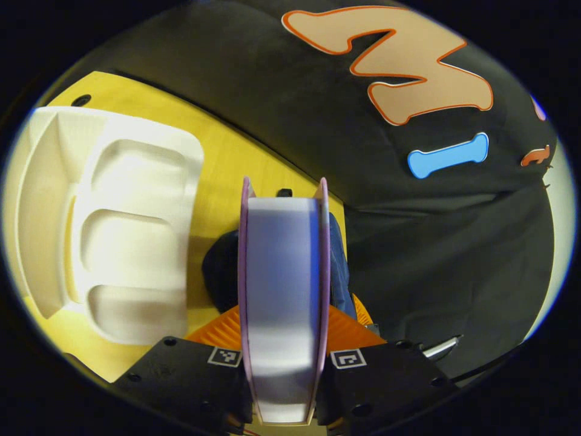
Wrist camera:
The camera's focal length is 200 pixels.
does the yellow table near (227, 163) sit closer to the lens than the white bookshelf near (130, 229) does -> no
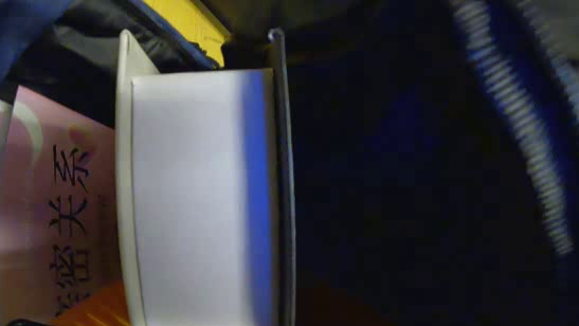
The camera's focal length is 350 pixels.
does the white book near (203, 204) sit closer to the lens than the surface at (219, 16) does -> yes
